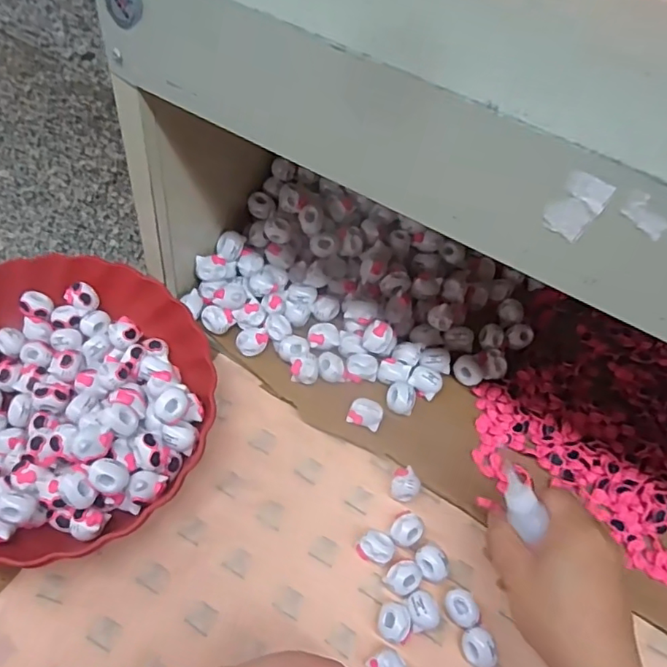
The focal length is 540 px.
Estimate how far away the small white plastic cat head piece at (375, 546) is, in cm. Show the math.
Edge pixels: (358, 540), (394, 554)
Actual size ≈ 2.8 cm
Apparent size = √((394 − 358)² + (554 − 540)²) = 39 px
Distance = focal length × actual size / apparent size = 540 × 2.8 / 39 = 38.8 cm
